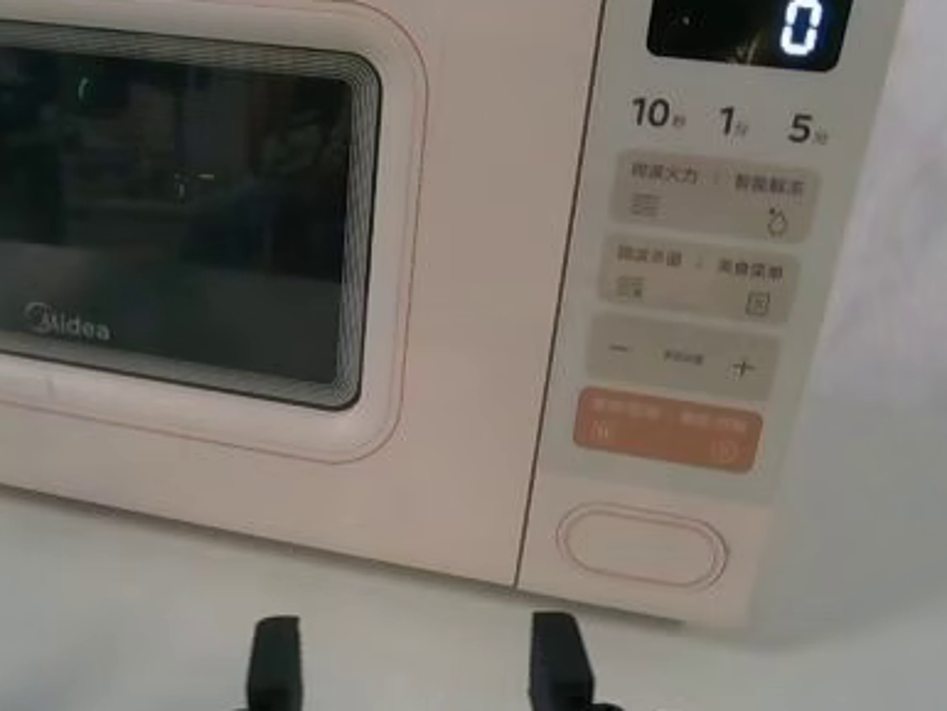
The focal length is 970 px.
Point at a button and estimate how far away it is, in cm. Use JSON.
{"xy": [640, 547], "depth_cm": 33.7}
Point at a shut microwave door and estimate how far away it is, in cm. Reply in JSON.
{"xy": [79, 202], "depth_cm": 35.1}
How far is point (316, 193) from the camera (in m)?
0.326
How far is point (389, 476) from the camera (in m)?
0.353
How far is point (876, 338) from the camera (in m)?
0.612
